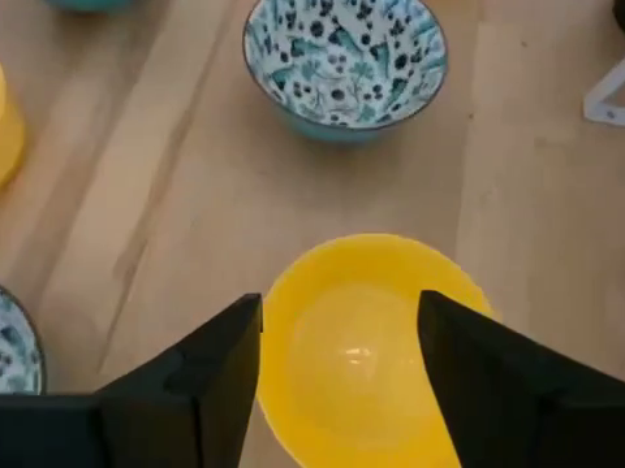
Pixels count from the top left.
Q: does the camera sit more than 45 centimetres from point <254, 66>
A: No
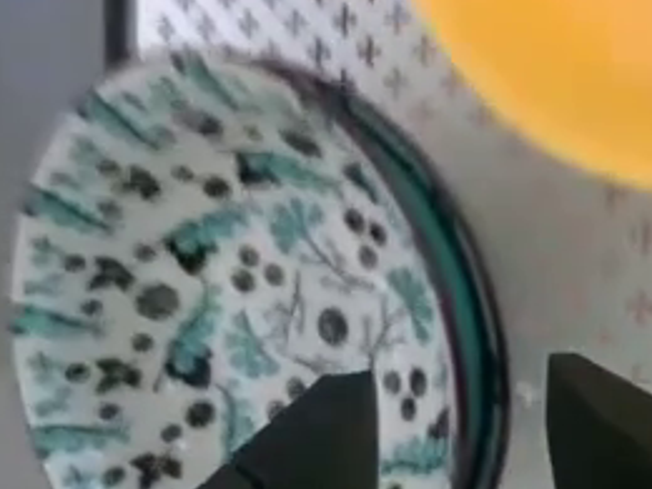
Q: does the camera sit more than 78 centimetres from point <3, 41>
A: Yes
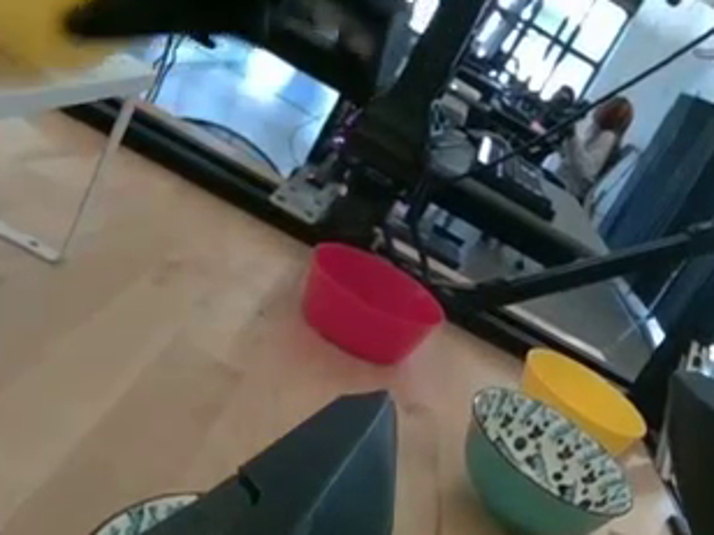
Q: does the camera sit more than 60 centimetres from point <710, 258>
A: Yes
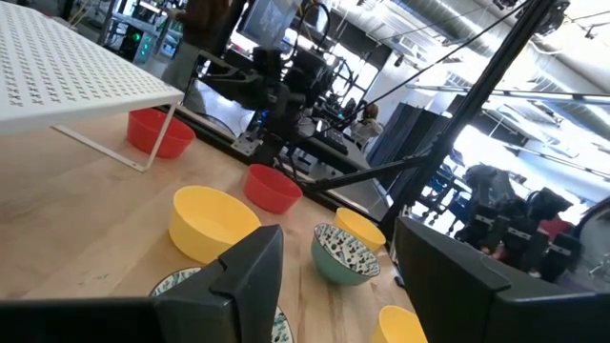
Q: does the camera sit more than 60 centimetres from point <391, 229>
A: Yes
